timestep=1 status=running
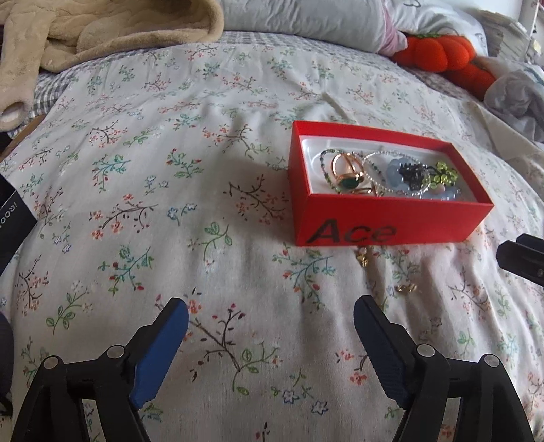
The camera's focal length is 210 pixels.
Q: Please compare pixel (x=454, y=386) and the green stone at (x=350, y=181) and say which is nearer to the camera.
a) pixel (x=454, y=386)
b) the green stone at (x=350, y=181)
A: a) pixel (x=454, y=386)
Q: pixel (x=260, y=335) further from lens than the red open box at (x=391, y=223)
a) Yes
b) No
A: b) No
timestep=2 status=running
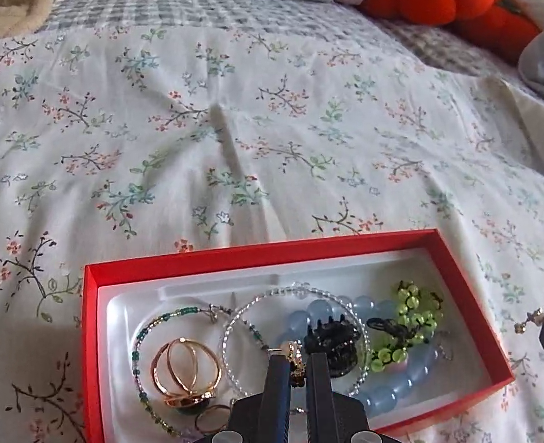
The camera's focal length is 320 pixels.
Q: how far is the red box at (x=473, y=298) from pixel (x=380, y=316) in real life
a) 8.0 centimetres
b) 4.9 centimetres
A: b) 4.9 centimetres
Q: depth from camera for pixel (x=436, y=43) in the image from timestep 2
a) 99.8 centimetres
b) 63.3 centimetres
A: b) 63.3 centimetres
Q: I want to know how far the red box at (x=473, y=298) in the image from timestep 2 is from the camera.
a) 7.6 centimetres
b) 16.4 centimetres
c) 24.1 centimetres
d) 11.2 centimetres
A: b) 16.4 centimetres
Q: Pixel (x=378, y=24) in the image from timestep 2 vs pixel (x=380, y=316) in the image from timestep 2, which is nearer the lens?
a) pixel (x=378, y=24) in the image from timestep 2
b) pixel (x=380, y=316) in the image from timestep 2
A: b) pixel (x=380, y=316) in the image from timestep 2
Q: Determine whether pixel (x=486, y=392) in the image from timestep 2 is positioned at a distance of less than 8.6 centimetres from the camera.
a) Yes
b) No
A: b) No
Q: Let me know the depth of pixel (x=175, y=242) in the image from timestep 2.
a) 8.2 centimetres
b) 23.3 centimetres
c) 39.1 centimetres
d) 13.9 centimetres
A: b) 23.3 centimetres
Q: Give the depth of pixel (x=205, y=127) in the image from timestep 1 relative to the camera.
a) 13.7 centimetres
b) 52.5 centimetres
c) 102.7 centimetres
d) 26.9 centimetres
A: d) 26.9 centimetres
